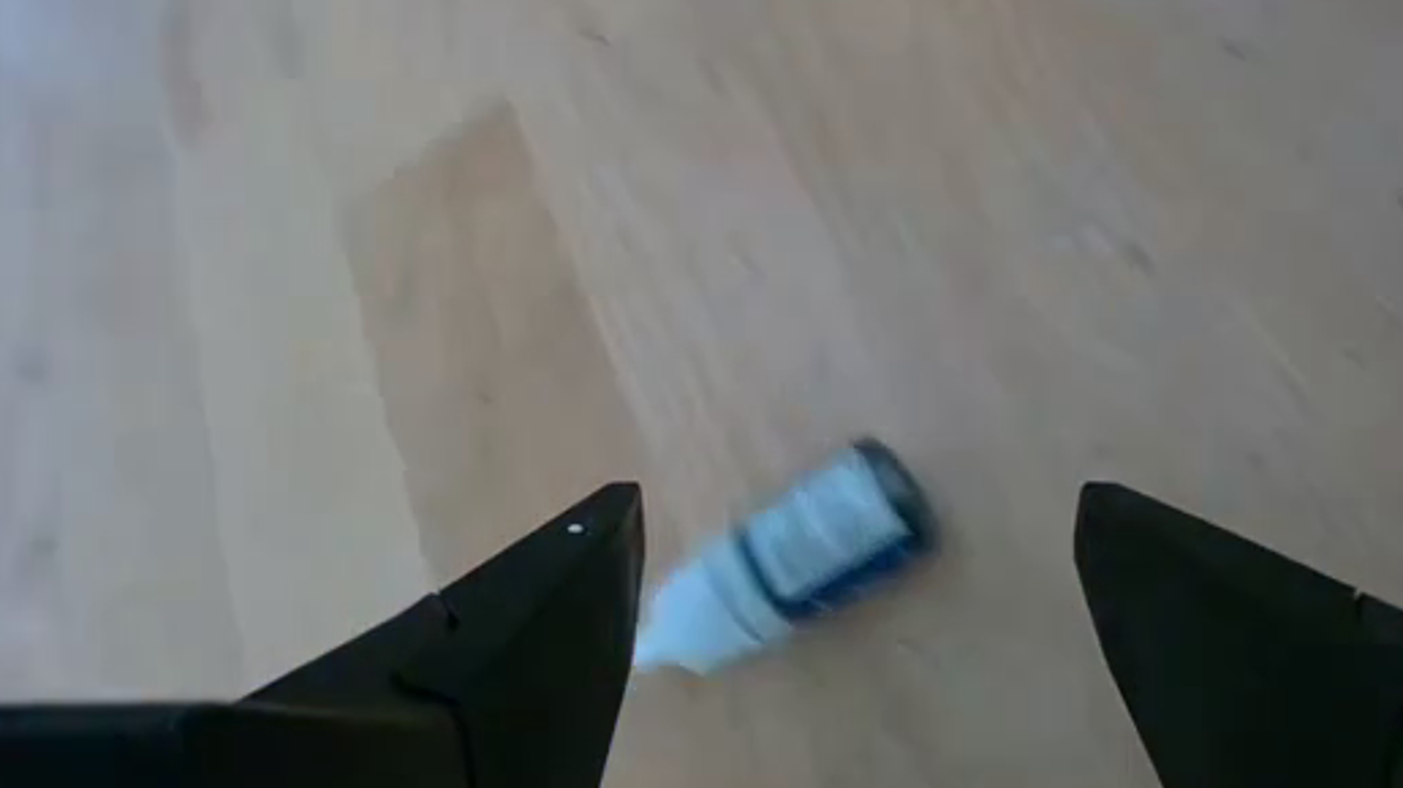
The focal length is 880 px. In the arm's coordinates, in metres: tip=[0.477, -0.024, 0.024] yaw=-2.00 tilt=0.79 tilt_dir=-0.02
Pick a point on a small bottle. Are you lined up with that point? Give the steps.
Small bottle: at (830, 542)
Spot straight below the gripper: (878, 526)
Offset right in the image ≈ -0.007 m
Offset up in the image ≈ -0.002 m
Image right, in the arm's axes = (cos(yaw), sin(yaw)) = (cos(-2.00), sin(-2.00)) = (-0.416, -0.909)
Image up, in the arm's axes = (-sin(yaw), cos(yaw)) = (0.909, -0.416)
Move = offset right * image right + offset up * image up = -0.007 * (-0.416, -0.909) + (-0.002) * (0.909, -0.416) = (0.001, 0.007) m
New position = tip + move = (0.477, -0.024) + (0.001, 0.007) = (0.478, -0.017) m
Distance to move = sqrt(0.001^2 + 0.007^2) = 0.007 m
Lined up (within 0.02 m)? 0.007 < 0.02, so yes
